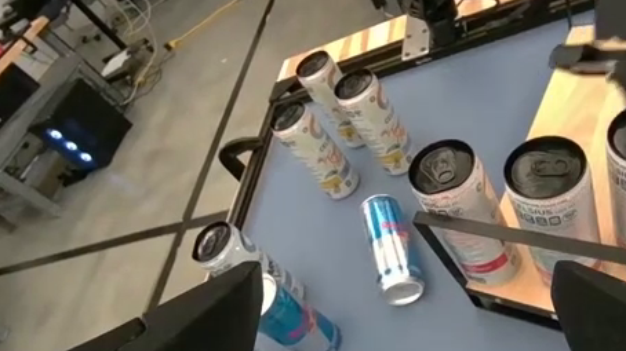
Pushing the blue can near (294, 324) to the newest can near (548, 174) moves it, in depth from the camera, closer
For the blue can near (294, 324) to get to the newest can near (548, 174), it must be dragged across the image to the right.
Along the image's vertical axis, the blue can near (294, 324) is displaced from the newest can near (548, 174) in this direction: down.
